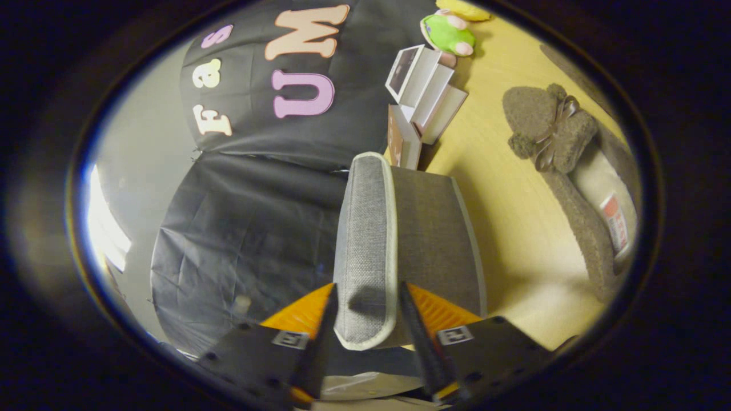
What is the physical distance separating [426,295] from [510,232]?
159mm

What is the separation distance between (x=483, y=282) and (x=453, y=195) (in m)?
0.145

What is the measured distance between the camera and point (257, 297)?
61.2cm

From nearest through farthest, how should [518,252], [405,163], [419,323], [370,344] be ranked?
1. [419,323]
2. [370,344]
3. [518,252]
4. [405,163]

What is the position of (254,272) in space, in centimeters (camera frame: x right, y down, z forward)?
(-49.6, 29.8, 66.5)

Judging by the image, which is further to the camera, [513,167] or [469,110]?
[469,110]

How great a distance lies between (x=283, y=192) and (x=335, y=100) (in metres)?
0.596

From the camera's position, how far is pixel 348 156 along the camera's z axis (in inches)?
39.24

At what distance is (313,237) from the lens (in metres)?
0.832

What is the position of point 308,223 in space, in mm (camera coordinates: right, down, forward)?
(-293, 59, 860)

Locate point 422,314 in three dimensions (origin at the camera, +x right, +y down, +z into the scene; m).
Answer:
(0.031, 0.069, 0.092)

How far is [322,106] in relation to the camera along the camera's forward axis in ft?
2.357

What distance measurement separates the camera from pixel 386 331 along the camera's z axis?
0.111 metres

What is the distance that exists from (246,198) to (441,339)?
1036mm

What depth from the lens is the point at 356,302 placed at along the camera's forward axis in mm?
133

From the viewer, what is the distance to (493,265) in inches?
7.98

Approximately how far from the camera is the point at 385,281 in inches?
5.32

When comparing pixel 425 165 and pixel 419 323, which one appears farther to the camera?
pixel 425 165

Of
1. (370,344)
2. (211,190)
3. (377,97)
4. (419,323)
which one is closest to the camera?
(419,323)

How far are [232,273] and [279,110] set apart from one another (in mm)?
909

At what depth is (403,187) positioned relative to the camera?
0.231m

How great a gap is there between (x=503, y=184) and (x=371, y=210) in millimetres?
187

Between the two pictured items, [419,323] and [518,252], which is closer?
[419,323]
